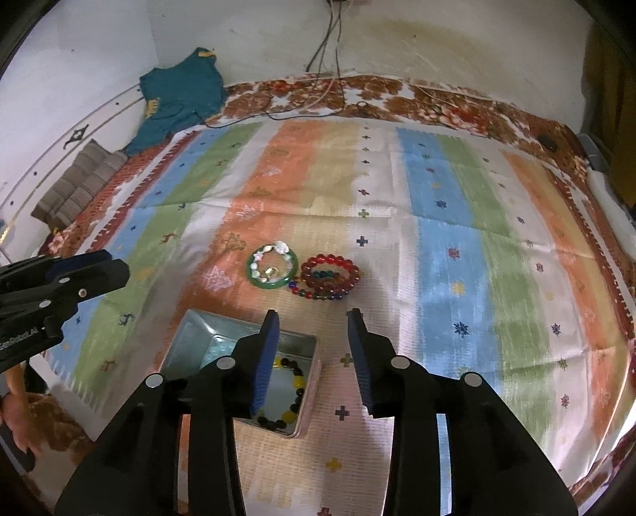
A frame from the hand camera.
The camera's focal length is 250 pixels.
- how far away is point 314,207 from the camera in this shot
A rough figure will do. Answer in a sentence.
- The distance between the lens and point 314,207 is 16 inches.
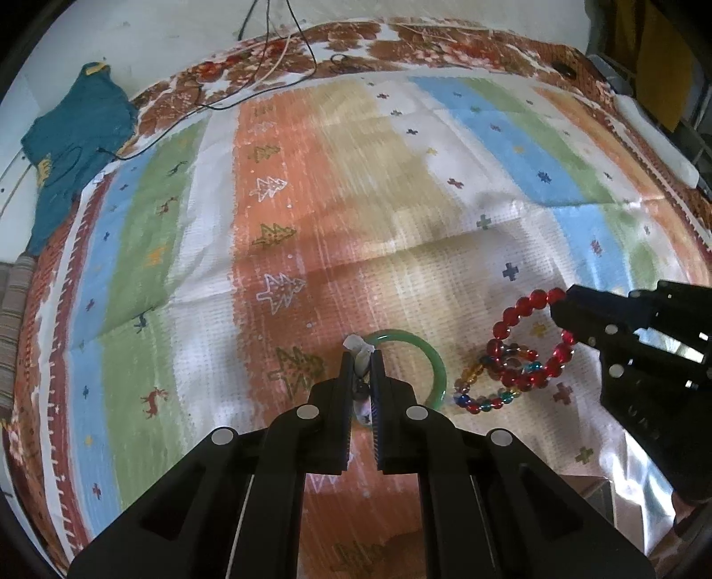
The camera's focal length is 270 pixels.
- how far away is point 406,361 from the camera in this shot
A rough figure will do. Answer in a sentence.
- The distance between the lens and point 406,361 is 7 inches.
